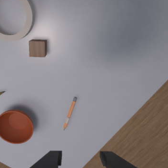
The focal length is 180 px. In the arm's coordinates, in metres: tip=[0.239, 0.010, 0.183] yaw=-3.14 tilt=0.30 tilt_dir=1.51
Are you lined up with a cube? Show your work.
Cube: at (37, 48)
Where the gripper would land: (75, 67)
Offset right in the picture ≈ -0.080 m
Offset up in the picture ≈ 0.047 m
Picture right, in the arm's axes = (cos(yaw), sin(yaw)) = (cos(-3.14), sin(-3.14)) = (-1.000, -0.002)
Picture up, in the arm's axes = (-sin(yaw), cos(yaw)) = (0.002, -1.000)
Move = offset right × picture right + offset up × picture up = -0.080 × (-1.000, -0.002) + 0.047 × (0.002, -1.000) = (0.080, -0.047) m
New position = tip + move = (0.239, 0.010) + (0.080, -0.047) = (0.319, -0.037) m
Distance to move = √(0.080² + (-0.047)²) = 0.093 m
Lined up (within 0.02 m)? 0.093 ≥ 0.02, so no
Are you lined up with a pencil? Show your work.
Pencil: at (70, 112)
Where the gripper would land: (75, 67)
Offset right in the picture ≈ -0.012 m
Offset up in the picture ≈ -0.115 m
Picture right, in the arm's axes = (cos(yaw), sin(yaw)) = (cos(-3.14), sin(-3.14)) = (-1.000, -0.002)
Picture up, in the arm's axes = (-sin(yaw), cos(yaw)) = (0.002, -1.000)
Move = offset right × picture right + offset up × picture up = -0.012 × (-1.000, -0.002) + (-0.115) × (0.002, -1.000) = (0.012, 0.115) m
New position = tip + move = (0.239, 0.010) + (0.012, 0.115) = (0.251, 0.125) m
Distance to move = √(0.012² + 0.115²) = 0.116 m
Lined up (within 0.02 m)? 0.116 ≥ 0.02, so no
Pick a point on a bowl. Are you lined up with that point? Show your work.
Bowl: at (14, 126)
Where the gripper would land: (75, 67)
Offset right in the picture ≈ -0.157 m
Offset up in the picture ≈ -0.163 m
Picture right, in the arm's axes = (cos(yaw), sin(yaw)) = (cos(-3.14), sin(-3.14)) = (-1.000, -0.002)
Picture up, in the arm's axes = (-sin(yaw), cos(yaw)) = (0.002, -1.000)
Move = offset right × picture right + offset up × picture up = -0.157 × (-1.000, -0.002) + (-0.163) × (0.002, -1.000) = (0.157, 0.163) m
New position = tip + move = (0.239, 0.010) + (0.157, 0.163) = (0.396, 0.173) m
Distance to move = √(0.157² + 0.163²) = 0.226 m
Lined up (within 0.02 m)? 0.226 ≥ 0.02, so no
